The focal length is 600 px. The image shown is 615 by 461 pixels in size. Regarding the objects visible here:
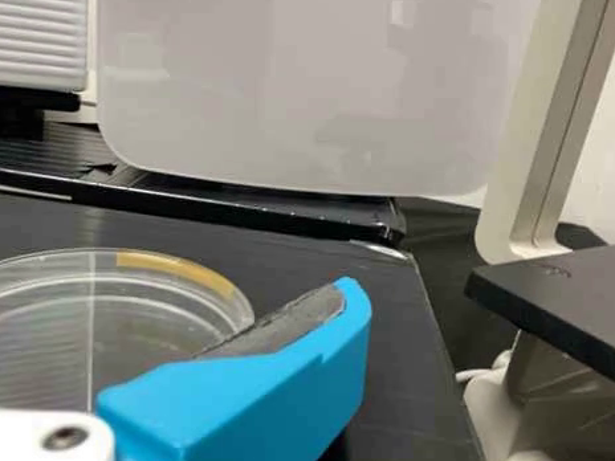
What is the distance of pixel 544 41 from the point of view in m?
0.293

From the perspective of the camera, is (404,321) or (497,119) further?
(497,119)

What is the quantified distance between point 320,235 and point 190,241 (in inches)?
4.11

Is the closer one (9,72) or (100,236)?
(100,236)

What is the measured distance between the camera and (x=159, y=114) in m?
0.357

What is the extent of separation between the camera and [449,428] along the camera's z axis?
165 mm

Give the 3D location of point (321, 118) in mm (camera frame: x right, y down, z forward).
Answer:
(9, -71, 380)

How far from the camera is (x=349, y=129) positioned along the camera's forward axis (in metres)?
0.387

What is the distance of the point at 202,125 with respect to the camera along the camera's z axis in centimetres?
36.5

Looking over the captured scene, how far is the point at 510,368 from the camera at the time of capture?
0.927ft

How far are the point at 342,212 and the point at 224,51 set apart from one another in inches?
4.84

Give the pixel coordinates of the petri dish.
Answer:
[9,337]

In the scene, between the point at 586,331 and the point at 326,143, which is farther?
the point at 326,143

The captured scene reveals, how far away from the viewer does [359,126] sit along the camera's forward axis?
388 millimetres

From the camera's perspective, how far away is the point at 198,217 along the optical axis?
1.208ft

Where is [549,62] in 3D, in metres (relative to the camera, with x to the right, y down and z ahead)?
(0.117, -0.081, 0.294)

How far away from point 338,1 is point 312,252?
0.156m
